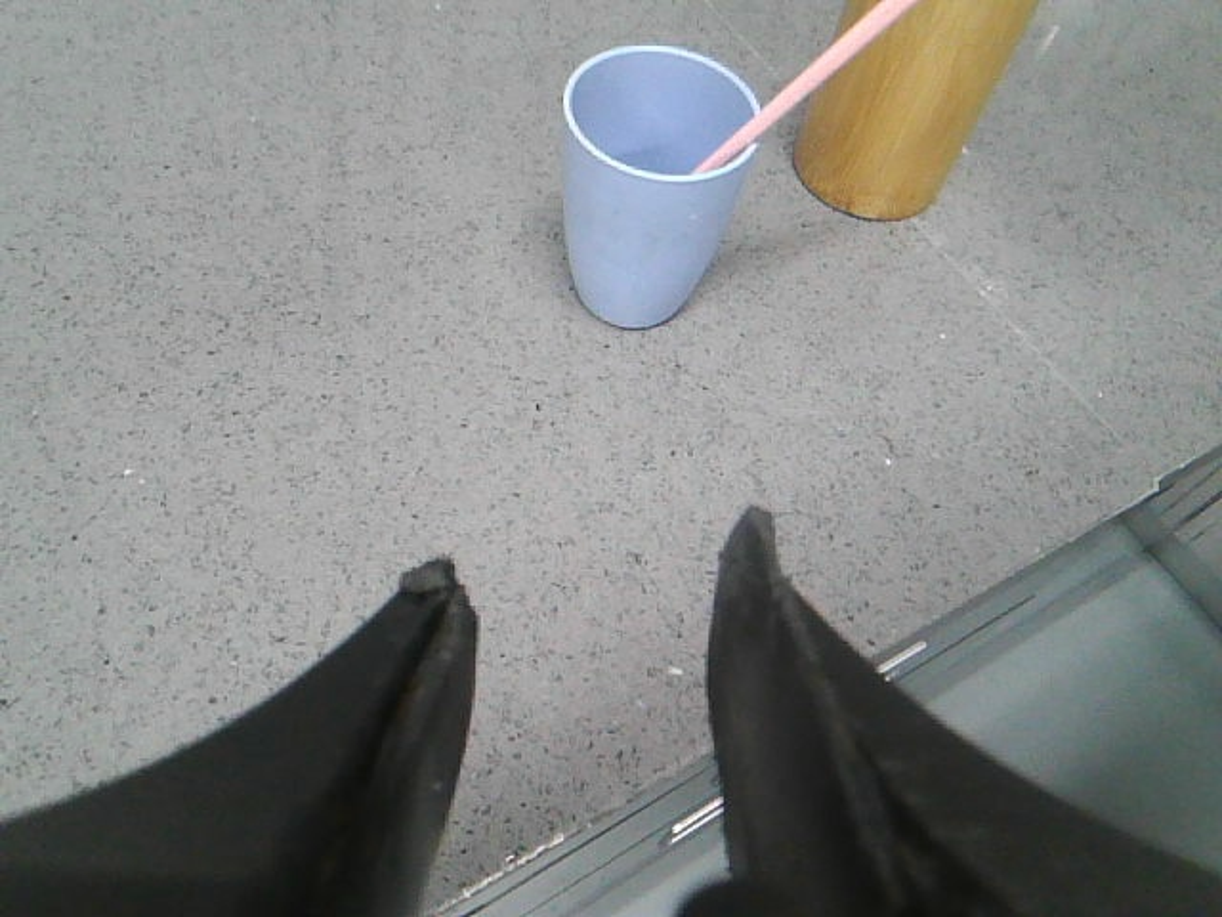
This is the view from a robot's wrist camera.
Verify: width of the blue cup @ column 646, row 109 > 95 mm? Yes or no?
No
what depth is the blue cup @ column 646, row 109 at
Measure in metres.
0.405 m
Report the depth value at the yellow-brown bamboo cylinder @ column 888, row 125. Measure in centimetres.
44.8 cm
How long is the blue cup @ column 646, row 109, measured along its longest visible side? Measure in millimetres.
116 mm
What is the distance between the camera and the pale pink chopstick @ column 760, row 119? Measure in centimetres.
35.2 cm
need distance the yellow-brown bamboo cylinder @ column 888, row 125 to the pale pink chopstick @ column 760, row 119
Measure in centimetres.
12.6 cm
